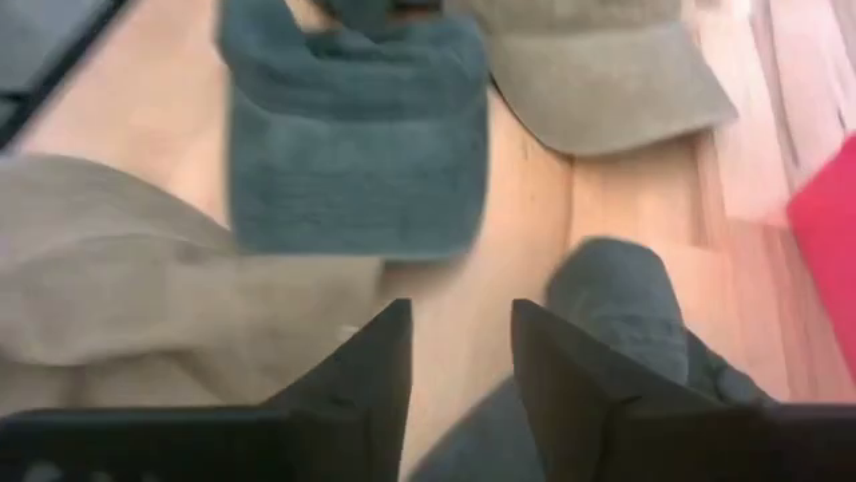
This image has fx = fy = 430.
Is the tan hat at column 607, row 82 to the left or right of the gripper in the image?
right

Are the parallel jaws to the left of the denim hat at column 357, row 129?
no

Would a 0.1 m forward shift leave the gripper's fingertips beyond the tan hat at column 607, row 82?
no

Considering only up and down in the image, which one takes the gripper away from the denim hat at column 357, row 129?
down

